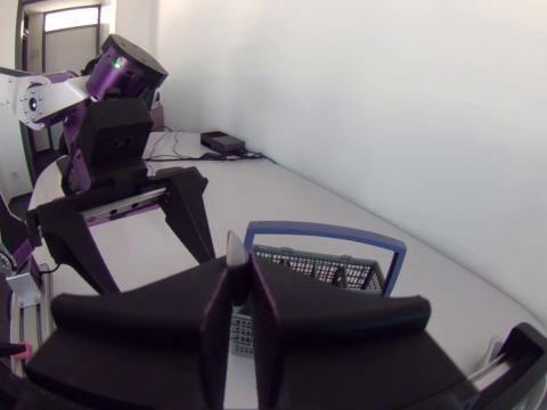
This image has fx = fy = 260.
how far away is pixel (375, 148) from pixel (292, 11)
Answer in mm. approximately 620 mm
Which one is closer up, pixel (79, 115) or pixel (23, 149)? pixel (79, 115)
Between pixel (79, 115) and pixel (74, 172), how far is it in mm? approximately 57 mm
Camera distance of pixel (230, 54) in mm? approximately 1157 mm
